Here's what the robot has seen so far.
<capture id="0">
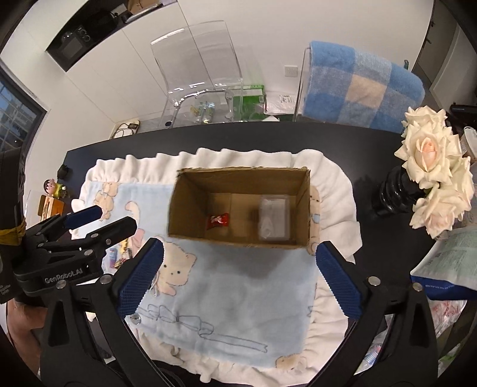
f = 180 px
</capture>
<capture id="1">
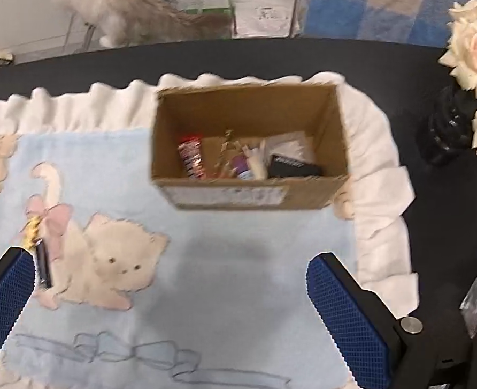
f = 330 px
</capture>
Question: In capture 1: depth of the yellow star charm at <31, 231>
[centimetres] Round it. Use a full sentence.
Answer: The camera is separated from the yellow star charm at <31, 231> by 39 cm.

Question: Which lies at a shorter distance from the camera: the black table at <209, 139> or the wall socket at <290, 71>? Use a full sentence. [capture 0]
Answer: Of the black table at <209, 139> and the wall socket at <290, 71>, the one in front from the camera's view is the black table.

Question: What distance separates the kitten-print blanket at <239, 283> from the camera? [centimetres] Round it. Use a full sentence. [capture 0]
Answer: In camera coordinates, the kitten-print blanket at <239, 283> has a depth of 30 cm.

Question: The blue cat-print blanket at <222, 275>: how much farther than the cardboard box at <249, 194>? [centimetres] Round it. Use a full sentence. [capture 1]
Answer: Measured from the camera, the blue cat-print blanket at <222, 275> sits behind the cardboard box at <249, 194> by 5 cm.

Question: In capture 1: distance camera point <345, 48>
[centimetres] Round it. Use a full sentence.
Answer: Judging by eye, point <345, 48> is 47 cm from the camera.

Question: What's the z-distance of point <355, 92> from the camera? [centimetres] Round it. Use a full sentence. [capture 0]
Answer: The range from the camera to point <355, 92> is 40 cm.

